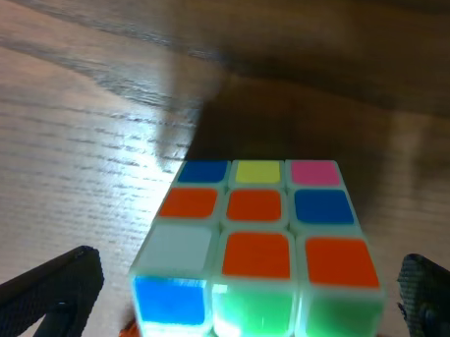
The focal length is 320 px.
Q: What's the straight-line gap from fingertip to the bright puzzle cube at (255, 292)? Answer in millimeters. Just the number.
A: 28
